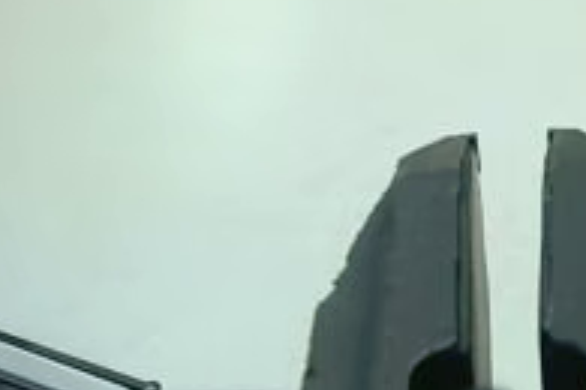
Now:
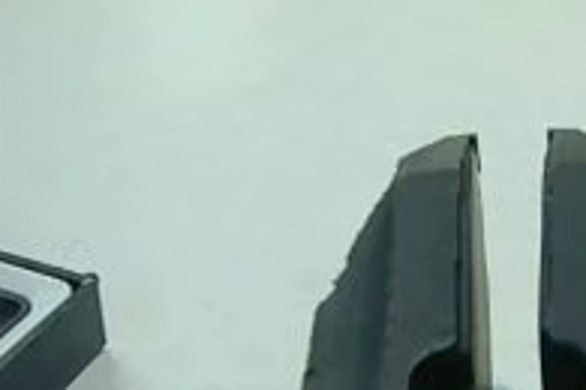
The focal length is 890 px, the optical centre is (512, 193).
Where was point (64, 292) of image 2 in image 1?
out of view
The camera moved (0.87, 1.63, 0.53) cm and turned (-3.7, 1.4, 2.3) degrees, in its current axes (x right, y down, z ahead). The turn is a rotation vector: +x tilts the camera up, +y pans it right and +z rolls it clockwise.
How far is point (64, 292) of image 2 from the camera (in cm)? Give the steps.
In image 1: out of view, so can't triangulate
Estimated depth ≈ 20.4 cm
